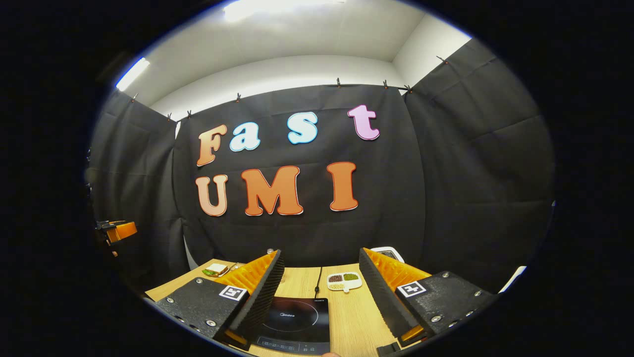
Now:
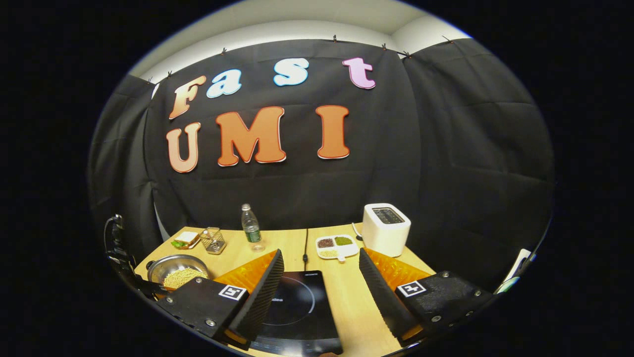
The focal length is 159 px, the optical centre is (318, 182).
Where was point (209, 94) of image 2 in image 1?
[232, 147]
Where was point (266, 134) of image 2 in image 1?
[286, 191]
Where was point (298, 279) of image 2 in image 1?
[308, 303]
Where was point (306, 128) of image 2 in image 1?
[319, 184]
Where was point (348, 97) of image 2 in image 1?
[355, 150]
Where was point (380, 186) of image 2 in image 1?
[387, 230]
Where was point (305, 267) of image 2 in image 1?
[315, 296]
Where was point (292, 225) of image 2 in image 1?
[310, 264]
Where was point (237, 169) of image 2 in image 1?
[261, 218]
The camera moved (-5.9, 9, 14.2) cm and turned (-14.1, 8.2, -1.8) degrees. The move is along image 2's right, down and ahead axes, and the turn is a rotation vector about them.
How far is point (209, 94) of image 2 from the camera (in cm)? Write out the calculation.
In image 1: (232, 147)
Lens distortion: too large to triangulate
Depth by eye ≈ 60.9 cm
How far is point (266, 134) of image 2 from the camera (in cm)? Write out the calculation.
In image 1: (286, 191)
Lens distortion: too large to triangulate
Depth by eye ≈ 71.5 cm
